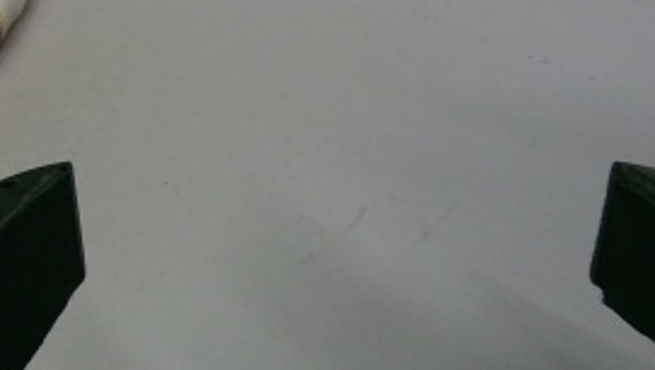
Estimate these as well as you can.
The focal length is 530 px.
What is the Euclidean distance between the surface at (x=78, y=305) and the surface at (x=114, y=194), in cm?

4 centimetres

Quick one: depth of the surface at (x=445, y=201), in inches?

6 inches

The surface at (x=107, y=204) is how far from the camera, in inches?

7 inches

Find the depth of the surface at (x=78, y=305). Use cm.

15 centimetres

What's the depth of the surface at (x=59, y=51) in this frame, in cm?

23 centimetres

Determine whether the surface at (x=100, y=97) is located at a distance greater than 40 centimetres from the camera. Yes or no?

no

